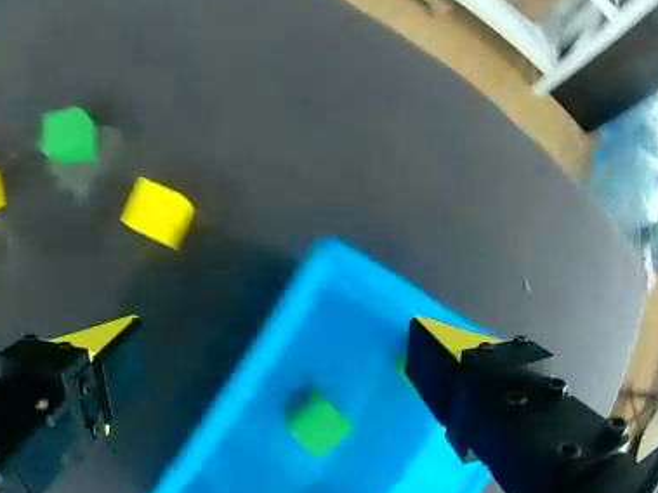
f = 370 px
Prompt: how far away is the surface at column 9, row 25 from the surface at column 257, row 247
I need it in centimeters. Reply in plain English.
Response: The actual distance between the surface at column 257, row 247 and the surface at column 9, row 25 is close to 33.4 centimeters.

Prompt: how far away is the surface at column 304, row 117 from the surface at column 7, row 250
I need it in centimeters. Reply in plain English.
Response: The actual distance between the surface at column 7, row 250 and the surface at column 304, row 117 is close to 24.8 centimeters.

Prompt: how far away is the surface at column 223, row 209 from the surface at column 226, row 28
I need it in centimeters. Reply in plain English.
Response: The actual distance between the surface at column 226, row 28 and the surface at column 223, row 209 is close to 15.0 centimeters.

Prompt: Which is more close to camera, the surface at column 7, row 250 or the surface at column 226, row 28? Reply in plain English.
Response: Comparing the surface at column 7, row 250 with the surface at column 226, row 28, the nearer to the camera is the surface at column 7, row 250.

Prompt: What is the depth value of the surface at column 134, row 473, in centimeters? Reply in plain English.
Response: From the lens, the surface at column 134, row 473 is about 19.9 centimeters away.

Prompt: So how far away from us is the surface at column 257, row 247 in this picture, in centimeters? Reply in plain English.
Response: The distance between the lens and the surface at column 257, row 247 is 23.7 centimeters.

